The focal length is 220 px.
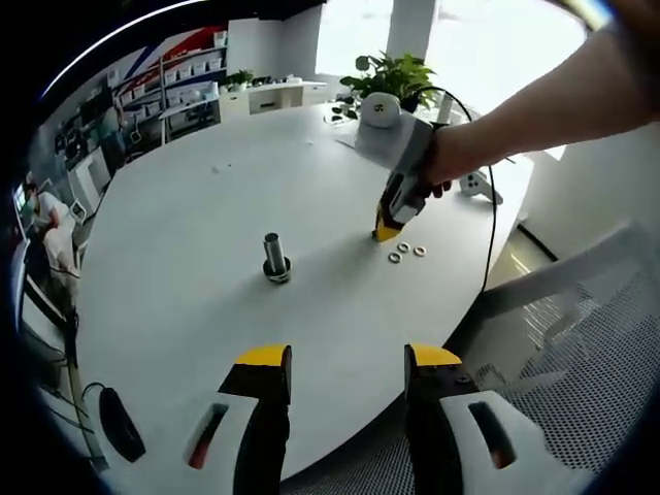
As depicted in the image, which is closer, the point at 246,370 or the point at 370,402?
the point at 246,370

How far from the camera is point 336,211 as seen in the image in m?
0.381

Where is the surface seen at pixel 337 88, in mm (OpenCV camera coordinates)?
(-121, -2983, 3195)

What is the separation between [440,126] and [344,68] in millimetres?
4099

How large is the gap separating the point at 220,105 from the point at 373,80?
2.576m

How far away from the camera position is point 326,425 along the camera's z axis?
0.164 m

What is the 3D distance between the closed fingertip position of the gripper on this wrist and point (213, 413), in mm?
87

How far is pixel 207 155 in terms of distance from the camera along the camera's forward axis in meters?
0.545

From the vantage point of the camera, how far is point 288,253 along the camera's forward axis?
308 mm

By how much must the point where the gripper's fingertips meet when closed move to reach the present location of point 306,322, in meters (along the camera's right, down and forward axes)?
(-0.041, 0.032, 0.117)

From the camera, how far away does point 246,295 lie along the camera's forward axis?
256 mm

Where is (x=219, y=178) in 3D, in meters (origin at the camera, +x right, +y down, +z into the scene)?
(-0.300, -0.173, 0.442)

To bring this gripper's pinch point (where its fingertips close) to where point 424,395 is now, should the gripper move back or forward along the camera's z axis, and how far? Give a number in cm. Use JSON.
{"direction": "back", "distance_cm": 5.9}

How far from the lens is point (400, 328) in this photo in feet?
0.803

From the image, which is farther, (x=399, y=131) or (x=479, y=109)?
(x=479, y=109)

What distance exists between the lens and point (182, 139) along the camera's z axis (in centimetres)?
70.0

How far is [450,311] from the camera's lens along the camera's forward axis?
0.862 feet

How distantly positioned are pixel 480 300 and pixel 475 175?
0.343 m

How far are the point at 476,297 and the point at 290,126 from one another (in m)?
0.831

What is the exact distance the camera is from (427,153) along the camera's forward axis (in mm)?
204

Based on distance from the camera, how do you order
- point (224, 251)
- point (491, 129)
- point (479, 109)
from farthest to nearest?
point (479, 109)
point (224, 251)
point (491, 129)

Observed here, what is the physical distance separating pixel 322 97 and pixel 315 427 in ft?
12.421

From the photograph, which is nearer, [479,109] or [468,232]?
[468,232]

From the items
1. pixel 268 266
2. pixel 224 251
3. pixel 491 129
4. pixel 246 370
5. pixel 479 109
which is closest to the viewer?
pixel 246 370

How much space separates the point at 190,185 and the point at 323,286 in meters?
0.437

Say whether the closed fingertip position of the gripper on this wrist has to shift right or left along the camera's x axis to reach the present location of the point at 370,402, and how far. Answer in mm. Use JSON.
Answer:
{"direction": "right", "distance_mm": 30}

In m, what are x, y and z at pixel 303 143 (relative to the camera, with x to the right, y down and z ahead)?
(-0.124, -0.327, 0.602)
